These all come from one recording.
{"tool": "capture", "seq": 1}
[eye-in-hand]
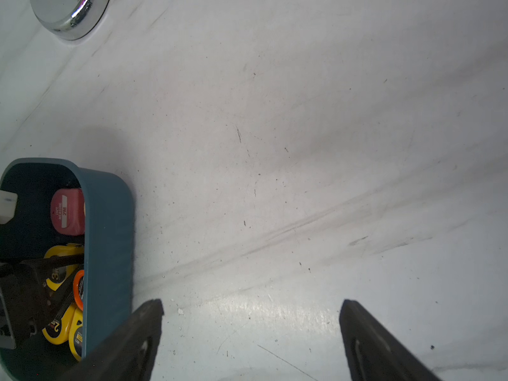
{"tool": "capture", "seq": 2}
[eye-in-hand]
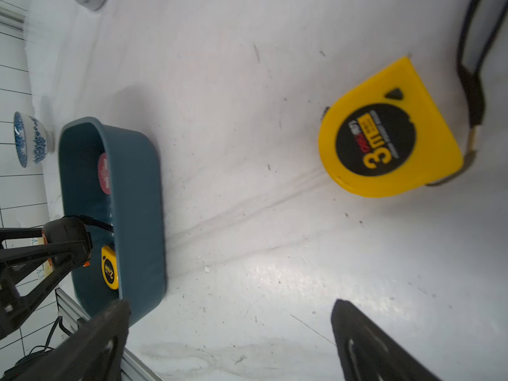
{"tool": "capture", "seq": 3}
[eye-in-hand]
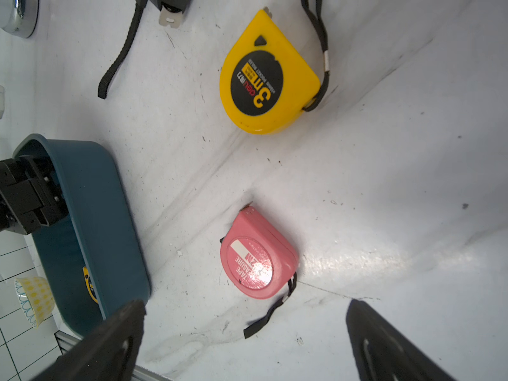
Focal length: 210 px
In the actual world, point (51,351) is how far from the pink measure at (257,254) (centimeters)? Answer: 83.0 centimeters
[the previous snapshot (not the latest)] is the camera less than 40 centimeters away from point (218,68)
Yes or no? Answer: yes
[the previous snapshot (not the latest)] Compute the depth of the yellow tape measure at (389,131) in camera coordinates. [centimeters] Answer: 11.6 centimeters
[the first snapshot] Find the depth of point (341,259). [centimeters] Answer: 19.3 centimeters
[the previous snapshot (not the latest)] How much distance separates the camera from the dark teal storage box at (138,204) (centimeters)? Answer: 22.6 centimeters
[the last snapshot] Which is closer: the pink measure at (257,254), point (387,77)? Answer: point (387,77)
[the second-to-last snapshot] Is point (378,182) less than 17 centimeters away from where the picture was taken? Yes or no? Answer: yes
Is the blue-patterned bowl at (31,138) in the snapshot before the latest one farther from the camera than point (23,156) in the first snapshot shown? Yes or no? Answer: yes
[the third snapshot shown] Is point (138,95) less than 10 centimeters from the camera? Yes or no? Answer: no
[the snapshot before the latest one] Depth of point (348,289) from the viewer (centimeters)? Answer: 15.8 centimeters
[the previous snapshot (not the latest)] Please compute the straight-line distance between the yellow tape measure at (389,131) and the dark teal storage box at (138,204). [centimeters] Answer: 23.0 centimeters
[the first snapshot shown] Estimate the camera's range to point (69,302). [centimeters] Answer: 25.3 centimeters
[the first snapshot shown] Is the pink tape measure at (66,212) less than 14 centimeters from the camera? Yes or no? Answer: no
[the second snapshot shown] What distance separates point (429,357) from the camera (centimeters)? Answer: 13.9 centimeters
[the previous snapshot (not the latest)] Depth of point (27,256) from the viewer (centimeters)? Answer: 15.5 centimeters
